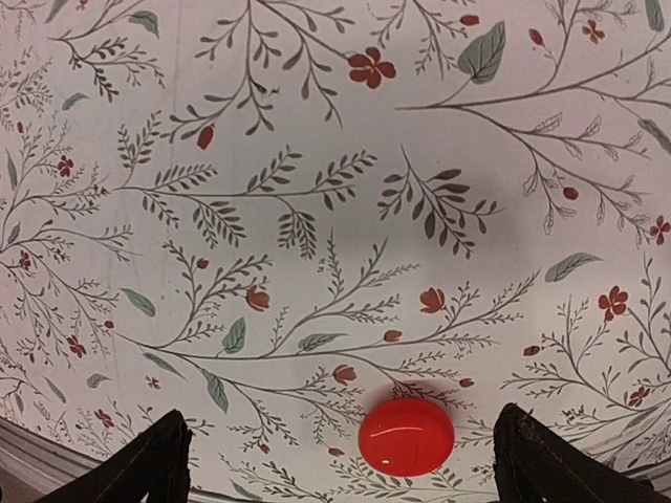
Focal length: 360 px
Would you say the end effector should go up or down, in its camera view, to point directly at the flat red disc?
Down
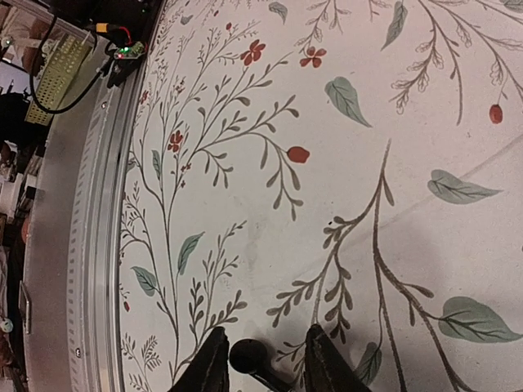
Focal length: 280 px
Would you say the end effector should go up or down, in its camera view, to point directly at the earbud at (248, 357)?
Down
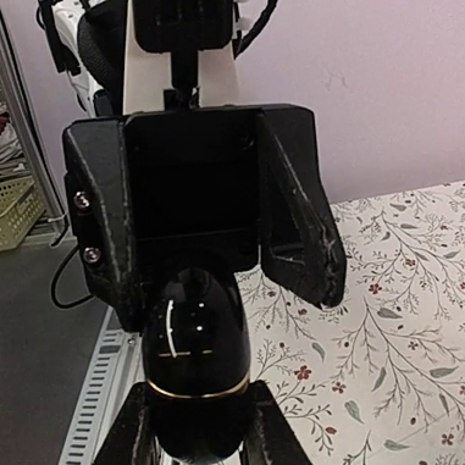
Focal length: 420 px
Would you say the end effector should go up or down, in its camera view, to point directly at the charging case at (193, 359)?
Up
